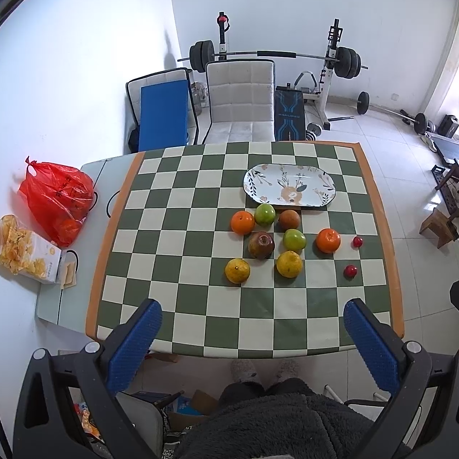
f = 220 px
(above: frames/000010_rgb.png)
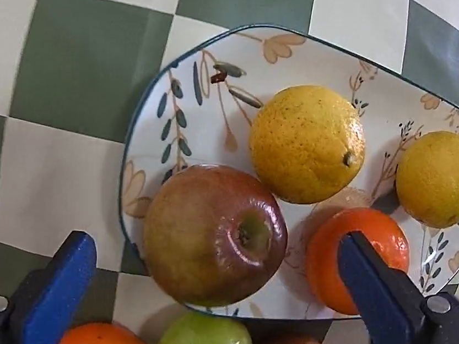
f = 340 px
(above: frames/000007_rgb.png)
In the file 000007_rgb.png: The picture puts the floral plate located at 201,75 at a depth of 16.6 cm.
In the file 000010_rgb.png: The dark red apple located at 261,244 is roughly 6.5 cm across.
